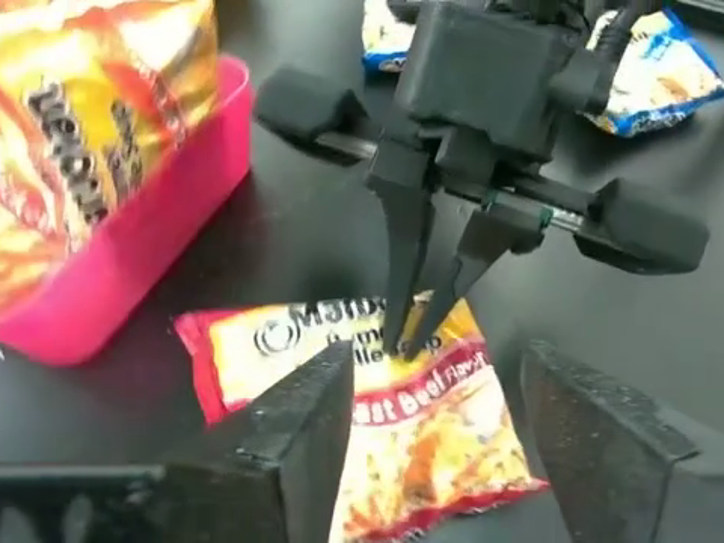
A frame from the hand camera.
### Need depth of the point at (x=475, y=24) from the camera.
Around 14.2 cm

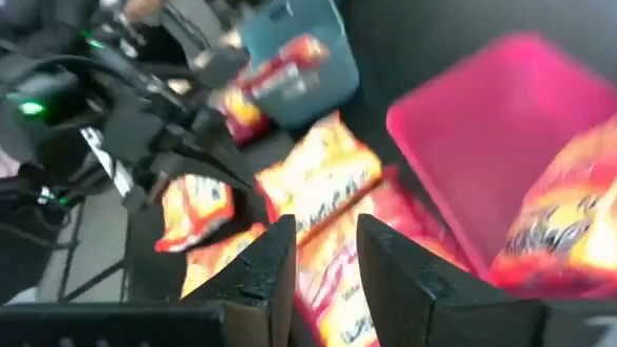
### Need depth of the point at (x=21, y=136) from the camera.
Around 24.7 cm

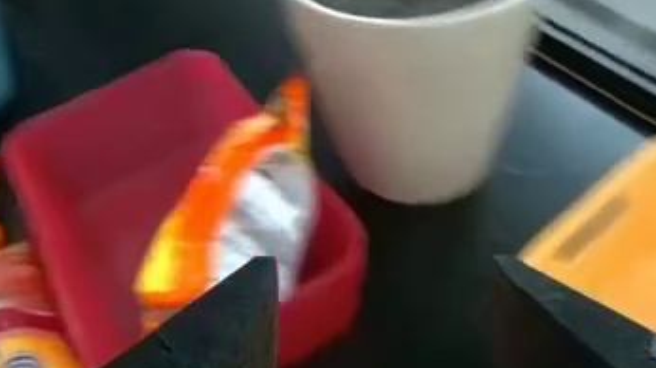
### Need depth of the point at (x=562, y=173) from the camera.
Around 36.5 cm

